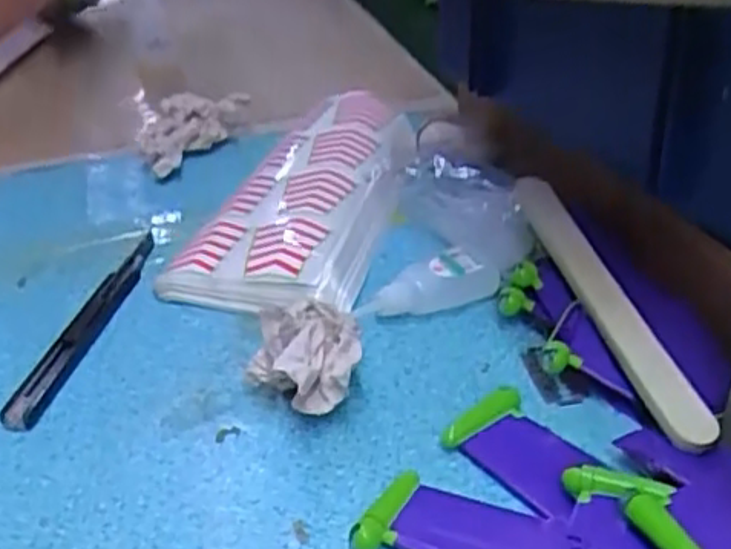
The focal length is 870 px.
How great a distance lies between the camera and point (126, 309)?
17.69 inches

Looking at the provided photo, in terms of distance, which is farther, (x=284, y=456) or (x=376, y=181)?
(x=376, y=181)

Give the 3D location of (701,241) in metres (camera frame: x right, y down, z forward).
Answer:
(0.157, -0.015, 0.407)

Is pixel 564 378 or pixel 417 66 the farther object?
pixel 417 66

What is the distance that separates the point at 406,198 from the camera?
50.4 centimetres

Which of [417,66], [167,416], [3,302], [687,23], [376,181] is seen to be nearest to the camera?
[687,23]

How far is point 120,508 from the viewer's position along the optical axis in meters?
0.351

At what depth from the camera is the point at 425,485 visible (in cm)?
35.3

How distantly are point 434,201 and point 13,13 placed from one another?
0.381m

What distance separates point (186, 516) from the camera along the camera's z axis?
0.346 meters

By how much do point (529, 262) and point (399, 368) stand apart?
8.4cm

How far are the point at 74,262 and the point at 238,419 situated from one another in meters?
0.168

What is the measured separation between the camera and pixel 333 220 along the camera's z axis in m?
0.478

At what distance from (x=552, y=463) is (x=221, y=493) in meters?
0.136

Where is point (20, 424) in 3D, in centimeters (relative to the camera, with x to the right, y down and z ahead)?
(-15.2, 6.6, 38.6)

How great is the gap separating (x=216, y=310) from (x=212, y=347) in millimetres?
27

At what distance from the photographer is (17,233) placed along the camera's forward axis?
54.4cm

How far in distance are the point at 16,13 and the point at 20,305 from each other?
0.312m

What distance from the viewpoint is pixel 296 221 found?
48.0cm

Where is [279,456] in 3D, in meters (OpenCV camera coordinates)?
(-0.037, 0.077, 0.372)

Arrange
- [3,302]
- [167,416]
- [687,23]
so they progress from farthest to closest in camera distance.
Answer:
[3,302], [167,416], [687,23]

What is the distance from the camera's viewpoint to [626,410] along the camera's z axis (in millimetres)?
386

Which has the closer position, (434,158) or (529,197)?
(529,197)
